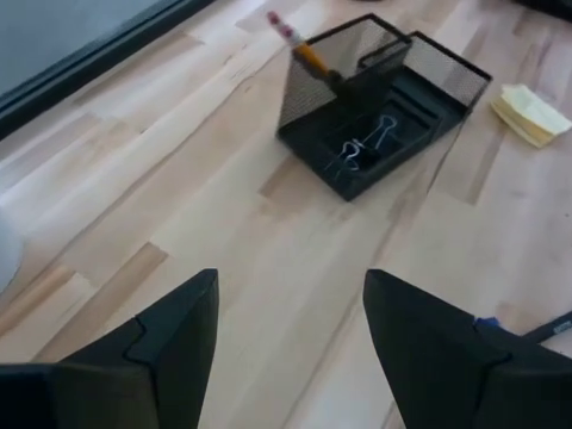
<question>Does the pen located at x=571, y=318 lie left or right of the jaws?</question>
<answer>right</answer>
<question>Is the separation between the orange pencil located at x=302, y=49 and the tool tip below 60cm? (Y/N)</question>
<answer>Y</answer>
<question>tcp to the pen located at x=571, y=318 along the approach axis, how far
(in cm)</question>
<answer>15.7cm</answer>
